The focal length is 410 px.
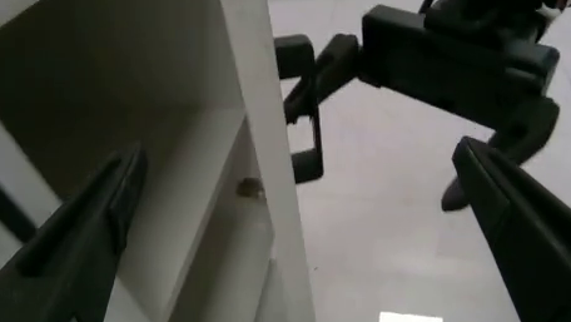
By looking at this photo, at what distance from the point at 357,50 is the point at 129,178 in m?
0.222

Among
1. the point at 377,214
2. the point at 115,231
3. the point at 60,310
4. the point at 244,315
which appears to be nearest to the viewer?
the point at 60,310

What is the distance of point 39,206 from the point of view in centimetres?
24.5

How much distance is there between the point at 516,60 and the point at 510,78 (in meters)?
0.010

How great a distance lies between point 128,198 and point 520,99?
0.749 feet

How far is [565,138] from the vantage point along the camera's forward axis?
40.86 inches

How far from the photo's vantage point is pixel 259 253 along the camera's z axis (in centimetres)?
78.3

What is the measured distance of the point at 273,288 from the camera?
0.855 metres

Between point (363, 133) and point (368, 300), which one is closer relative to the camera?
point (368, 300)

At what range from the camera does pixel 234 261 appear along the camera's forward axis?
0.769m

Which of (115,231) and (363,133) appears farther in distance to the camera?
(363,133)

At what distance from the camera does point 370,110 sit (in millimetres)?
1188

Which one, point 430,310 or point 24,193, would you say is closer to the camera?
point 24,193

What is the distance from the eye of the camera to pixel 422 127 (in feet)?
3.663

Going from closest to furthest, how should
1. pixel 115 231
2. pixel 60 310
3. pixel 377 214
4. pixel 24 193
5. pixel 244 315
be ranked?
pixel 60 310
pixel 115 231
pixel 24 193
pixel 244 315
pixel 377 214

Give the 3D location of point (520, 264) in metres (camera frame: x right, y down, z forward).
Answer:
(0.056, 0.025, 0.098)

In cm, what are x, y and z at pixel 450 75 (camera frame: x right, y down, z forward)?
(10.6, -5.5, 26.9)

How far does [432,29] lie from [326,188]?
762 millimetres

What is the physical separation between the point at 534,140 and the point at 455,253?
705 mm

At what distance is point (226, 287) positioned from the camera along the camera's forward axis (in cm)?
72.9

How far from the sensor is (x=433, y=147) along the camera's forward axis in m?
1.066

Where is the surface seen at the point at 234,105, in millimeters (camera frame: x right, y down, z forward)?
(-80, -85, 639)

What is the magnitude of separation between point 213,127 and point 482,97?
0.427 m
